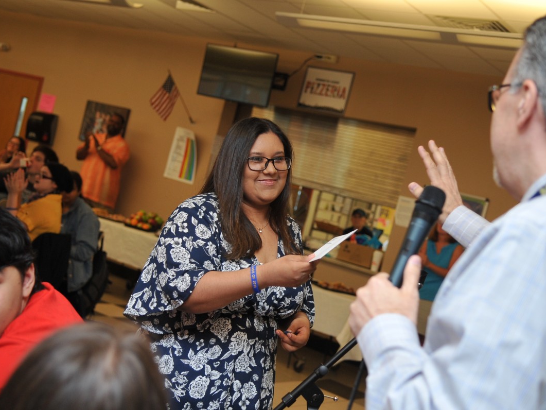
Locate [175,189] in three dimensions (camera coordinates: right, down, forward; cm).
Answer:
(-133, -21, 840)

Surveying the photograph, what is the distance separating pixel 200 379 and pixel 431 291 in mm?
3704

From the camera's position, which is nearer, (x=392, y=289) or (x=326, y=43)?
(x=392, y=289)

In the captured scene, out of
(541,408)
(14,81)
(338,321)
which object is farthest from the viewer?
(14,81)

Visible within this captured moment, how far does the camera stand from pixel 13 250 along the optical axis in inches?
59.3

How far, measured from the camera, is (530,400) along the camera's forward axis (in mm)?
775

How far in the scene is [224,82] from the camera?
772cm

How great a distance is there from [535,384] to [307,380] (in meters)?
1.30

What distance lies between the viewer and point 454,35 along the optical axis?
4964 millimetres

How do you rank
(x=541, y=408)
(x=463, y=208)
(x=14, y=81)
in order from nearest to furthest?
1. (x=541, y=408)
2. (x=463, y=208)
3. (x=14, y=81)

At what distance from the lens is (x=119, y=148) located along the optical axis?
27.9ft

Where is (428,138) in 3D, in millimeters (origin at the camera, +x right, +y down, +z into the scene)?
(1742, -745, 6818)

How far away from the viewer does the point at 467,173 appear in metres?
6.51

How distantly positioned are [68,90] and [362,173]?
5166 millimetres

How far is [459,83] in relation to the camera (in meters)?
6.68

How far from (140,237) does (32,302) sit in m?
5.11

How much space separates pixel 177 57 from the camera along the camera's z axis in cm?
870

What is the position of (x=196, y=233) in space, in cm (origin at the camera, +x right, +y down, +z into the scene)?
(-24, 9, 190)

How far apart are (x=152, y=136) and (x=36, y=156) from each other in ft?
10.3

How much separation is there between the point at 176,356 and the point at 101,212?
5.81m

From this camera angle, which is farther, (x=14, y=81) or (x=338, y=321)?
(x=14, y=81)

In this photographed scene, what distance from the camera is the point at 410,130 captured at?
7021 millimetres

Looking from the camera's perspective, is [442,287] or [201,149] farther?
[201,149]
